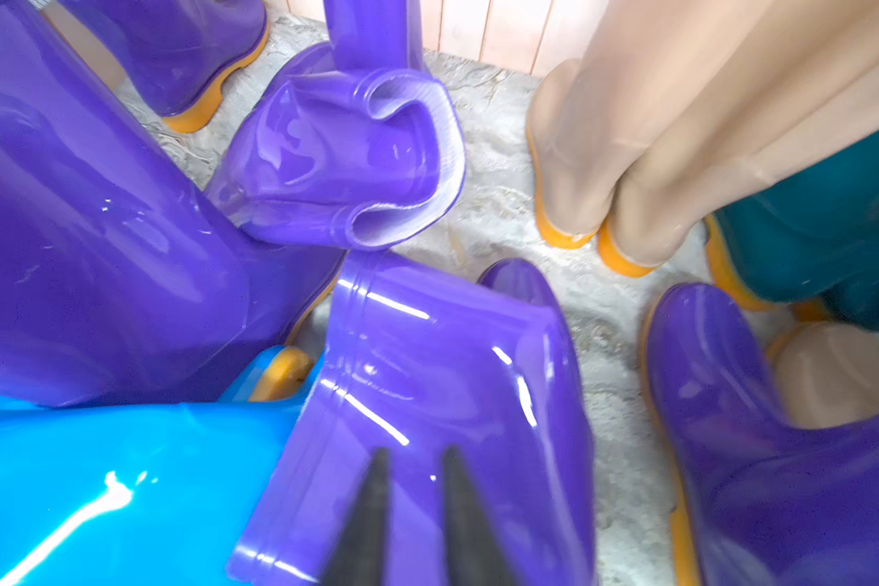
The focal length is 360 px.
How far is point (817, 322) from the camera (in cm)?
31.5
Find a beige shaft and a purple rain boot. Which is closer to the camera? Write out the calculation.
Beige shaft: at (689, 2), depth: about 17.3 cm
Purple rain boot: at (345, 164), depth: about 24.8 cm
Depths: 17.3 < 24.8
Answer: beige shaft
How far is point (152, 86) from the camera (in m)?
0.40
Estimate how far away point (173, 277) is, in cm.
21.4
